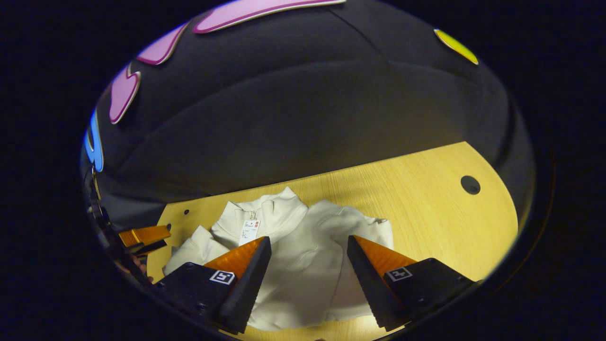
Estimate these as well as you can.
between the spot at (325, 161) and the spot at (356, 127) which is further from camera
Tell me briefly.

My answer is the spot at (325, 161).

Of the spot at (325, 282) and the spot at (400, 171), which lies nearer to the camera? Tell me briefly.

Looks like the spot at (325, 282).

Range to the spot at (218, 164)? Tell me briefly.

The spot at (218, 164) sits about 23.9 cm away.

How far into the scene is the spot at (244, 189), counting from the camera? Tell me briefly.

I'd estimate 33.4 cm.

How far into the scene is the spot at (395, 122), counting from the camera? Tell me briefly.

That's 19.8 cm.

